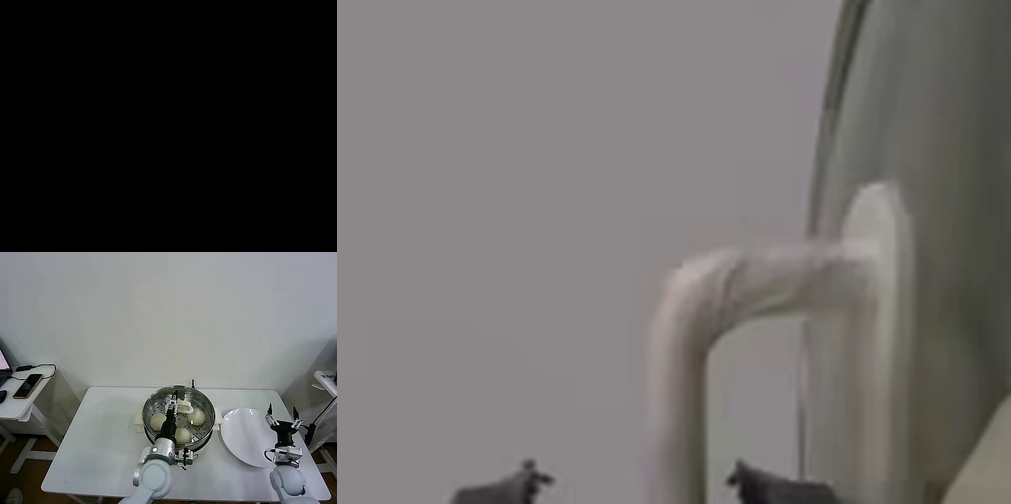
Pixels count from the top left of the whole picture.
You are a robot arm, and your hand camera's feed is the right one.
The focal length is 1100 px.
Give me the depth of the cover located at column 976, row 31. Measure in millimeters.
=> 290 millimeters
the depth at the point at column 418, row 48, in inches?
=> 20.9 inches
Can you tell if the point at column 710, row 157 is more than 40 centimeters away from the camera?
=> Yes
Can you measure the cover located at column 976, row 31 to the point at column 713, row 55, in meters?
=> 0.276 meters
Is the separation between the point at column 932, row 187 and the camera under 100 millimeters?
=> No
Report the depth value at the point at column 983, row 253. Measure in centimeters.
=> 32.6 centimeters
